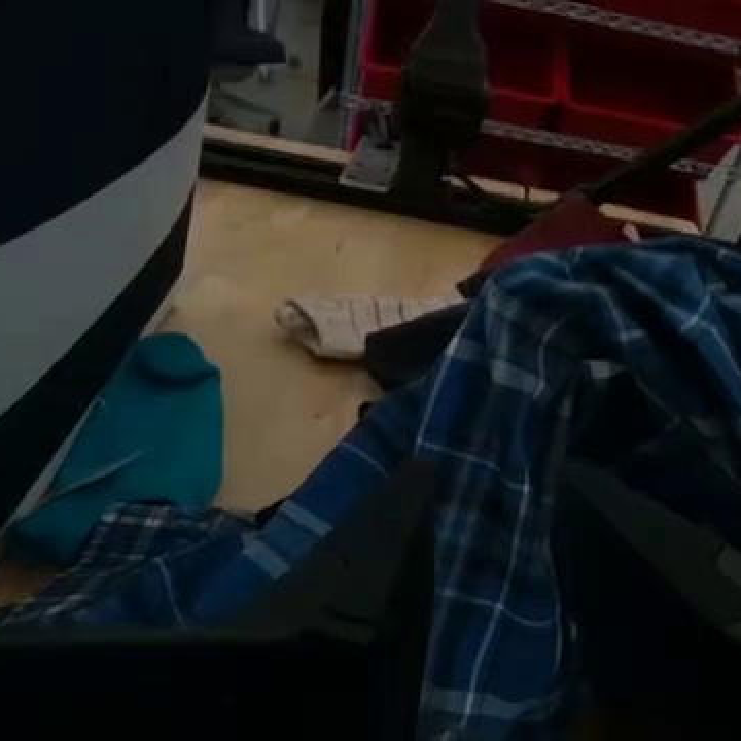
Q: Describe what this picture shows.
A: A dim view of a wooden table with several pieces of clothing on it, including blue plaid fabric at the gripper, with red bins on a wire rack behind.
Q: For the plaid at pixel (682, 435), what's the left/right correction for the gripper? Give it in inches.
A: Right 2.1 in.
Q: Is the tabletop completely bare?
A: No, there is clothing on it.
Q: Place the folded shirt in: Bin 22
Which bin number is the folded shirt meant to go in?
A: The folded shirt should go in bin 22.
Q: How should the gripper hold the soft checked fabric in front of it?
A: Pinch a fold firmly and lift slowly.
